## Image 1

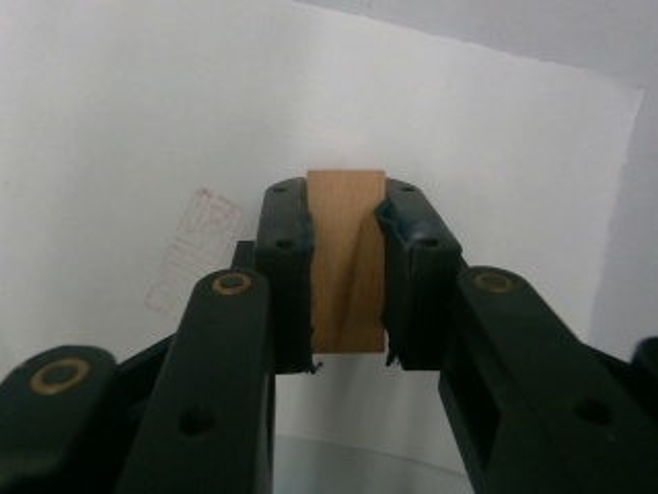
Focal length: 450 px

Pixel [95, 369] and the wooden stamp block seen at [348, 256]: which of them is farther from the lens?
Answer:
The wooden stamp block seen at [348, 256].
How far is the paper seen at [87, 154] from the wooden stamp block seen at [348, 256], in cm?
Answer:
6.6 cm.
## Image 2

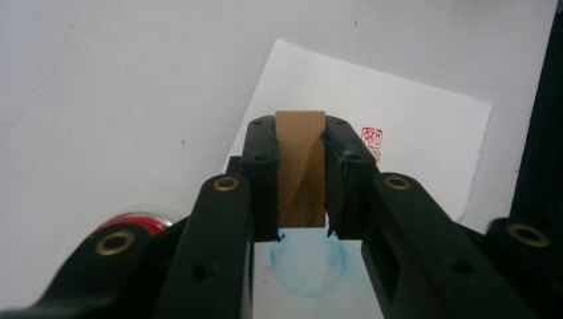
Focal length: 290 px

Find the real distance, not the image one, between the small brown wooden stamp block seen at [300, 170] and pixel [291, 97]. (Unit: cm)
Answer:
11.2 cm.
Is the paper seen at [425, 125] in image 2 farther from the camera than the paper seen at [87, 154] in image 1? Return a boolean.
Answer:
True
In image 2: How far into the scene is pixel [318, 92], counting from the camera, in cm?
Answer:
20.0 cm.
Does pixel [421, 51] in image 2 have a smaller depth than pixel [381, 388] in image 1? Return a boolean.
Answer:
False
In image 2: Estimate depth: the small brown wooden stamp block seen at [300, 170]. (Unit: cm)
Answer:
9.9 cm.
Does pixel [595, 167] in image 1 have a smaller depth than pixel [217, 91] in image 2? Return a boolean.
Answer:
True
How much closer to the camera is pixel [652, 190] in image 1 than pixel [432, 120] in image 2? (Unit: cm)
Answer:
7.6 cm.
